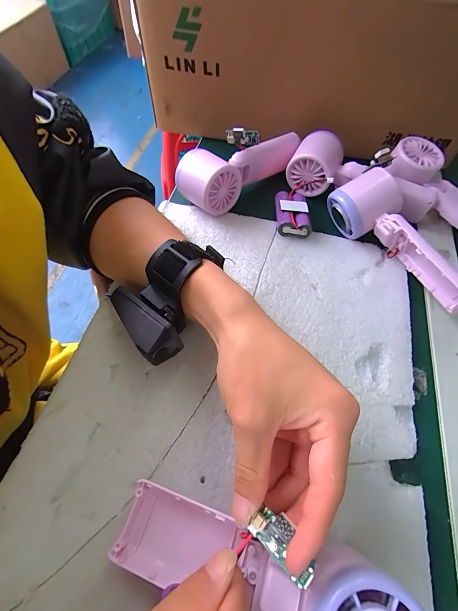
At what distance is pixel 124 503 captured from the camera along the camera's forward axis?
0.631 feet

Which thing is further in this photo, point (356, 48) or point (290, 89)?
point (290, 89)

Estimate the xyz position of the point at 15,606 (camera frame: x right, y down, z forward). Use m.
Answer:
(-0.124, 0.174, 0.167)

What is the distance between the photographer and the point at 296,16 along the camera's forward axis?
0.275m

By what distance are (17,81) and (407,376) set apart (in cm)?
36.4

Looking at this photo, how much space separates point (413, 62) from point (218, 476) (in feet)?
1.191

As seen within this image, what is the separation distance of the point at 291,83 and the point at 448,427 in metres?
0.430

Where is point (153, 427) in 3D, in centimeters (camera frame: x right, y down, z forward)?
(-5.7, 9.2, 21.7)

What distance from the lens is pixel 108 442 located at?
0.688 feet

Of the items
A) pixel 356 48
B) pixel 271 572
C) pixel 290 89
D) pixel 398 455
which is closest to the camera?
pixel 271 572

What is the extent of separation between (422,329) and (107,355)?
287mm

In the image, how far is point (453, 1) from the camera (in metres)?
0.265

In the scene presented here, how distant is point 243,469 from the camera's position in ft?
0.514

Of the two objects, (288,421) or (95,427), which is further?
(95,427)

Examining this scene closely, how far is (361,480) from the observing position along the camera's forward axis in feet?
0.667

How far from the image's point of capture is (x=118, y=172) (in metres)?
0.264

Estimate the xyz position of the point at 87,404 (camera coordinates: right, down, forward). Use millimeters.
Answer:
(-109, 76, 223)

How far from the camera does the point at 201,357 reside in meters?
0.248

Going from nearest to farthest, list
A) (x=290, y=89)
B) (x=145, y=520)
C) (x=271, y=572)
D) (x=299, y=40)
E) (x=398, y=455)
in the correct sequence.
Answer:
(x=271, y=572) < (x=145, y=520) < (x=398, y=455) < (x=299, y=40) < (x=290, y=89)

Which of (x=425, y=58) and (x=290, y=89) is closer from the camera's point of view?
(x=425, y=58)

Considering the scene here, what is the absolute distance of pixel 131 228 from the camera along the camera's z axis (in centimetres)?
23.4

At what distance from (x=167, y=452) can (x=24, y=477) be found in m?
0.097

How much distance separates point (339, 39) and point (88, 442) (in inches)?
15.45
